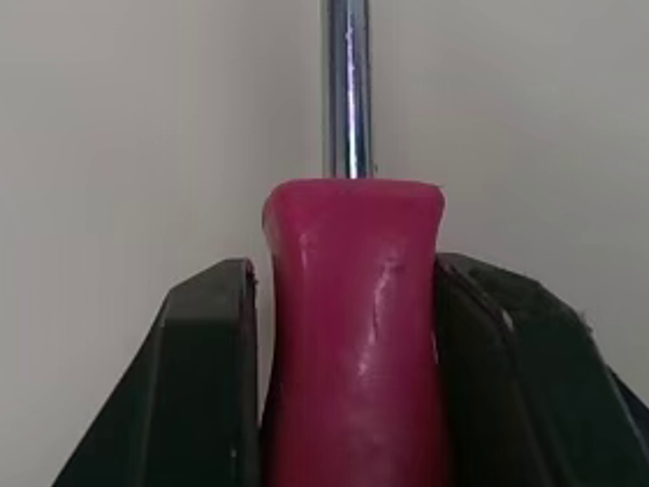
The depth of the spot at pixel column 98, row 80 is 11.5 centimetres.
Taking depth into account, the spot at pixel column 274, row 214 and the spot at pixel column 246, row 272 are 0.8 centimetres apart.
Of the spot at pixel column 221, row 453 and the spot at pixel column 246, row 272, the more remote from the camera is the spot at pixel column 246, row 272.
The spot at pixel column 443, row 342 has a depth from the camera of 8.8 centimetres.
